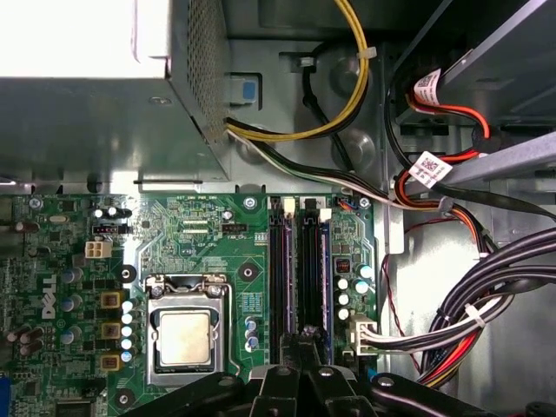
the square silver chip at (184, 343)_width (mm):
32
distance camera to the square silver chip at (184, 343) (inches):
8.1
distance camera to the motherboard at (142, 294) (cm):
21.1
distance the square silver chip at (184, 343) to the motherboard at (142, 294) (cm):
4.0
